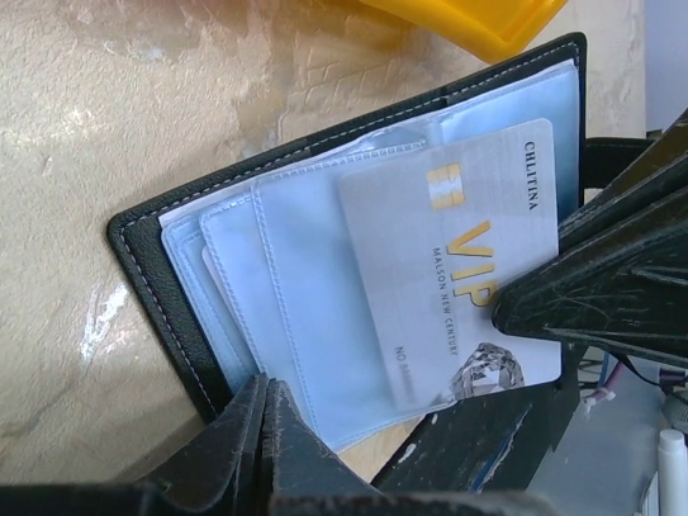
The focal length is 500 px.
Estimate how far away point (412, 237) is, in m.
0.13
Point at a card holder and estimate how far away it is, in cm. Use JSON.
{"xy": [134, 231], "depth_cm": 12.0}
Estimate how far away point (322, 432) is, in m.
0.16
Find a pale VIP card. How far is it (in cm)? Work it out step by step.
Position in the image: (450, 221)
Endpoints: (367, 296), (557, 247)
Apparent size = √((557 − 367)² + (296 − 247)²) = 196 px
Real size ≈ 5.3 cm
Depth = focal length × real size ÷ apparent size = 500 × 5.3 ÷ 196 = 13.5 cm
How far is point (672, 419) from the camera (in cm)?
63.4
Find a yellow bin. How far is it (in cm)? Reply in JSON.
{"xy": [492, 28], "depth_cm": 18.3}
